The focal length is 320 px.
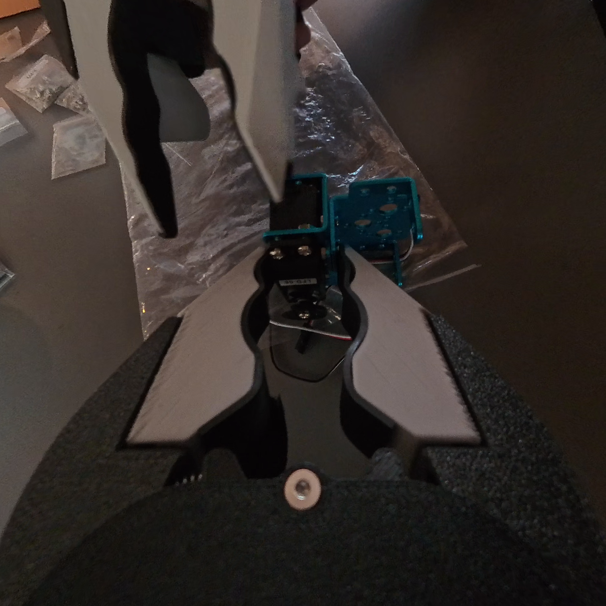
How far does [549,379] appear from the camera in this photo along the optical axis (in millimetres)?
143

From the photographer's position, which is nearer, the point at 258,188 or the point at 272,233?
the point at 272,233

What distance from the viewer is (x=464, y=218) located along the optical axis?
6.75 inches

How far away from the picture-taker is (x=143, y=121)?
117 mm

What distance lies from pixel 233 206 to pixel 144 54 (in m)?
0.09

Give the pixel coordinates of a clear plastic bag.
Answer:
(214, 186)

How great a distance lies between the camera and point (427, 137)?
190mm

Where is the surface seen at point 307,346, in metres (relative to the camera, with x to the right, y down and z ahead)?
(0.002, 0.020, 0.164)

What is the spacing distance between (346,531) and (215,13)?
131 millimetres

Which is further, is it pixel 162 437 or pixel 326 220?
pixel 326 220

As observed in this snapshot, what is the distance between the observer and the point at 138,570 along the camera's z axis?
4.6 centimetres

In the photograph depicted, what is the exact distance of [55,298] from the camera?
19.4 centimetres

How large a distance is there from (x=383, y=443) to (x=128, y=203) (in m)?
0.21

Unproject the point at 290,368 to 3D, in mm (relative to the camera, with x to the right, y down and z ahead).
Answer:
(-6, 31, 162)

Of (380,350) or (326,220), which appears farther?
(326,220)

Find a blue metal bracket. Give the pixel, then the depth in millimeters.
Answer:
(299, 224), 122 millimeters

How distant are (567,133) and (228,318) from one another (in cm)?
21.8

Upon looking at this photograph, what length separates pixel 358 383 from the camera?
0.07m

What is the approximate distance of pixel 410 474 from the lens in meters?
0.07
